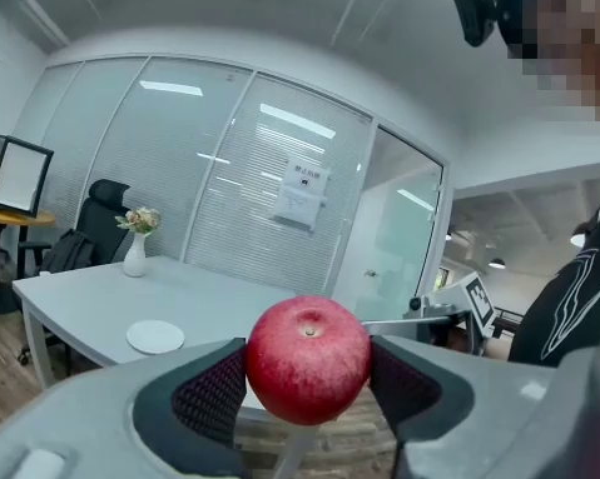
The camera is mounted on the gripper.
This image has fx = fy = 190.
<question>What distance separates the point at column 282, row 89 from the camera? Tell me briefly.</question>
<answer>138 centimeters, roughly.</answer>
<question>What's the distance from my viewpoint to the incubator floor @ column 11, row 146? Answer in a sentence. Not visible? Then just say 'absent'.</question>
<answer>absent</answer>
